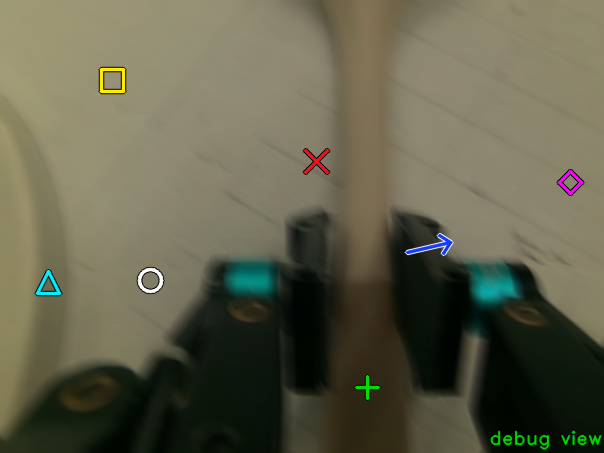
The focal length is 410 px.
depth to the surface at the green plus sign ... 8 centimetres
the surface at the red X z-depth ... 12 centimetres
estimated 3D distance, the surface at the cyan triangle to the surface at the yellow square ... 6 centimetres
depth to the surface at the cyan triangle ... 10 centimetres
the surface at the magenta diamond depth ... 11 centimetres
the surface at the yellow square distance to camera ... 13 centimetres
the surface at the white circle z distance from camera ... 11 centimetres
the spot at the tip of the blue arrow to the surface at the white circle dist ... 8 centimetres
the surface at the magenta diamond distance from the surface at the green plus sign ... 9 centimetres
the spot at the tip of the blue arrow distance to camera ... 11 centimetres
